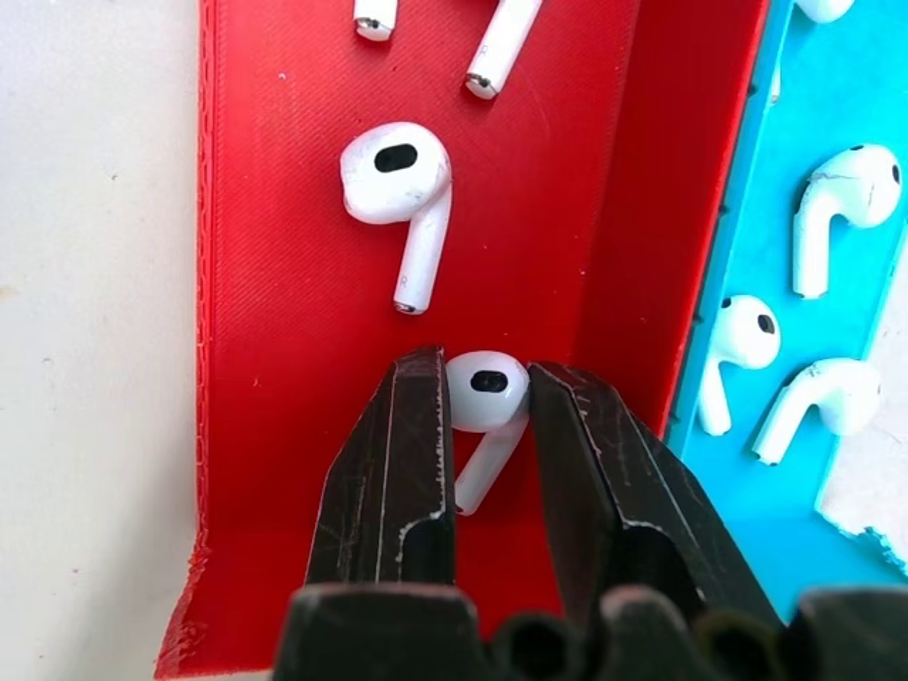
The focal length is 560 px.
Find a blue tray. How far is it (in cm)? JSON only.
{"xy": [843, 100], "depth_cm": 11.2}
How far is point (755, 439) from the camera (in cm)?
12.9
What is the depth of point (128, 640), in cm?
11.1
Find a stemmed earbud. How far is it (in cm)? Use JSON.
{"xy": [487, 382], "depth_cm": 9.3}
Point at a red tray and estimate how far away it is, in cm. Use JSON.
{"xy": [569, 266], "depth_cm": 10.7}
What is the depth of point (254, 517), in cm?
10.6
